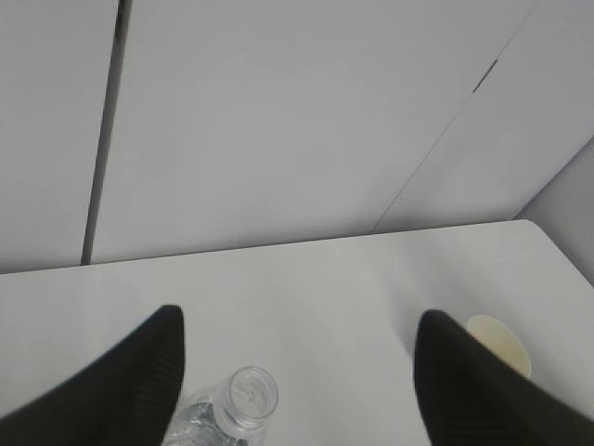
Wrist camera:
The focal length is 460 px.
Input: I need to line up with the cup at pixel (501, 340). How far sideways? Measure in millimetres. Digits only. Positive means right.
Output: 216
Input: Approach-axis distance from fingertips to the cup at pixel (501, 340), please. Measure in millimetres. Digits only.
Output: 312
